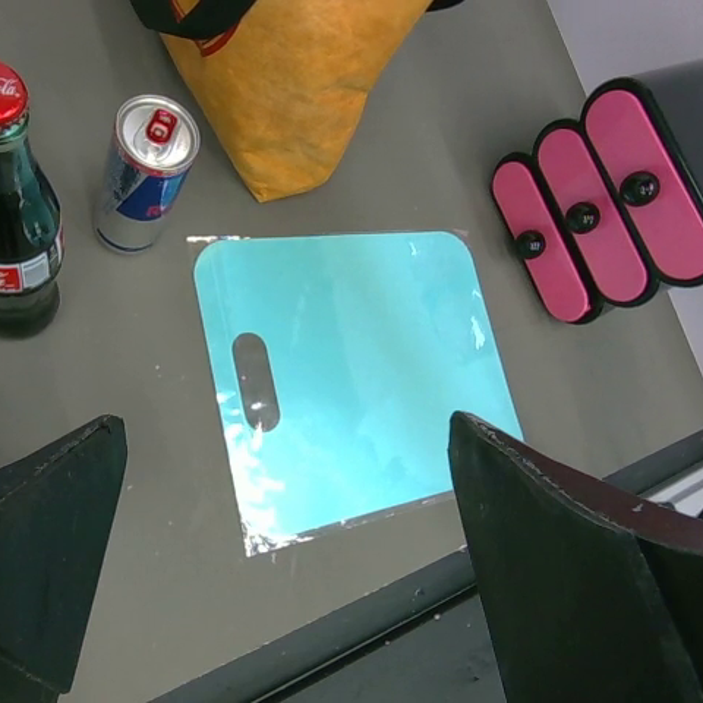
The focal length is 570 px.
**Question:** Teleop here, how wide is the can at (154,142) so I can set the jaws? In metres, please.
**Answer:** Maybe 0.051 m.

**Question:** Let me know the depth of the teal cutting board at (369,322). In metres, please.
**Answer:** 0.535 m or so.

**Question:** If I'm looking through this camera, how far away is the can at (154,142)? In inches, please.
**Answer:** It's about 13.6 in away.

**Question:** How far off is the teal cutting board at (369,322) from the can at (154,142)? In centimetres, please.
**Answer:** They're about 26.6 cm apart.

